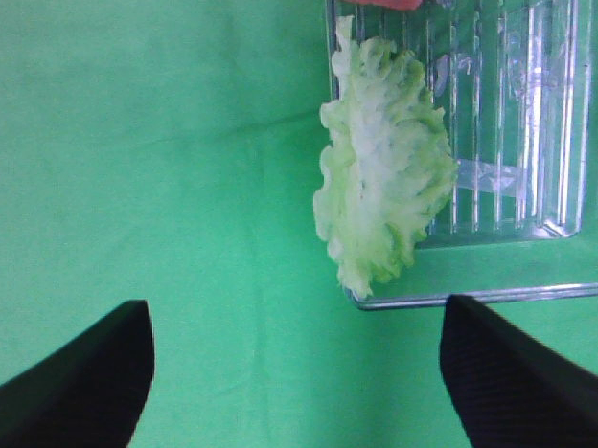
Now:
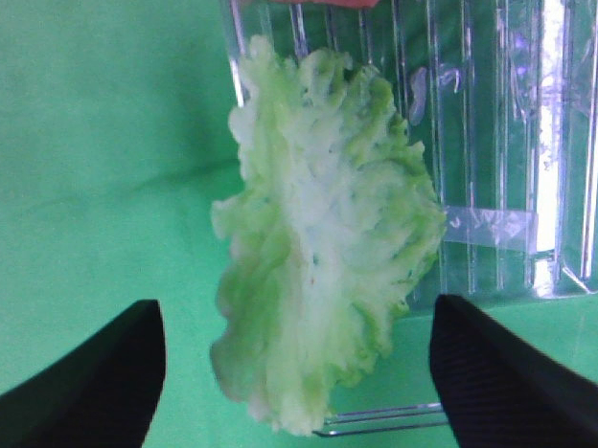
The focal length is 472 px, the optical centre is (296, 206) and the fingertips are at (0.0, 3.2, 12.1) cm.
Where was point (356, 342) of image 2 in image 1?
[387, 251]
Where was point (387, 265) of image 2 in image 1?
[413, 200]
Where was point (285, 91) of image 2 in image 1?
[351, 63]
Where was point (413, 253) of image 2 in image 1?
[432, 192]
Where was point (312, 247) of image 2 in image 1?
[362, 175]
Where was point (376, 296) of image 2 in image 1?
[403, 221]
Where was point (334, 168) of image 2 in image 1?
[379, 122]
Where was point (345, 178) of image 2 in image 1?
[386, 130]
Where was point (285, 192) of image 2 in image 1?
[349, 129]
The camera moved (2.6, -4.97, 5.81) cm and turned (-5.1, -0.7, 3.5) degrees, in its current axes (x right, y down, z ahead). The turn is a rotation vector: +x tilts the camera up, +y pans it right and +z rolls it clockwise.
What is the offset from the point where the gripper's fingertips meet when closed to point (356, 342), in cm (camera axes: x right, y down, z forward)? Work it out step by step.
In image 1: (387, 251)
Lens distortion: small
Without the rotation = (387, 251) rotated by (5.1, 0.7, -3.5) degrees = (394, 203)
Shift in y = 203 - 342 = -139 px
Pixels from centre = 203 - 206 = -3 px
Depth = (focal length · move down - pixels from centre · move ahead) / shift = (472 · (-4.97) - (-3) · 5.81) / (-139) = (-2345.84 - (-17.43)) / (-139) = -2328.41 / (-139) = 16.8 cm
Right of the camera = (x - centre x) · depth / focal length = (356 - 296) · 16.8 / 472 = 2.1 cm
Down from the camera = (y - centre y) · depth / focal length = (342 - 206) · 16.8 / 472 = 4.8 cm
Offset = (right, down, depth) - fingertips = (2.1, 4.8, 16.8) - (0.0, 3.2, 12.1) = (2.1, 1.6, 4.7) cm
If I closed now, would that point be between the fingertips? no
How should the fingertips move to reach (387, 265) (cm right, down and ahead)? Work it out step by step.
In image 1: (413, 200)
Lens distortion: small
Without the rotation = (413, 200) rotated by (5.1, 0.7, -3.5) degrees = (418, 150)
Shift in y = 150 - 265 = -115 px
Pixels from centre = 150 - 206 = -56 px
Depth = (focal length · move down - pixels from centre · move ahead) / shift = (472 · (-4.97) - (-56) · 5.81) / (-115) = (-2345.84 - (-325.36)) / (-115) = -2020.48 / (-115) = 17.6 cm
Right of the camera = (x - centre x) · depth / focal length = (387 - 296) · 17.6 / 472 = 3.4 cm
Down from the camera = (y - centre y) · depth / focal length = (265 - 206) · 17.6 / 472 = 2.2 cm
Offset = (right, down, depth) - fingertips = (3.4, 2.2, 17.6) - (0.0, 3.2, 12.1) = (3.4, -1.0, 5.5) cm
If I closed now, would that point be between the fingertips? no
